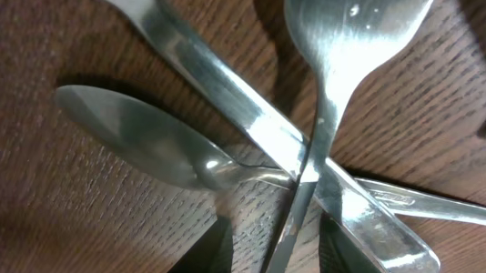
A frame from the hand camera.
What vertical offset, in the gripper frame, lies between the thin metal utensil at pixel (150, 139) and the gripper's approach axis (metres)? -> up 0.037
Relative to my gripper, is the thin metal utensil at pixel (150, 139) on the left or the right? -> left
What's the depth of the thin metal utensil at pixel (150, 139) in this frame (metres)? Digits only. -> 0.074
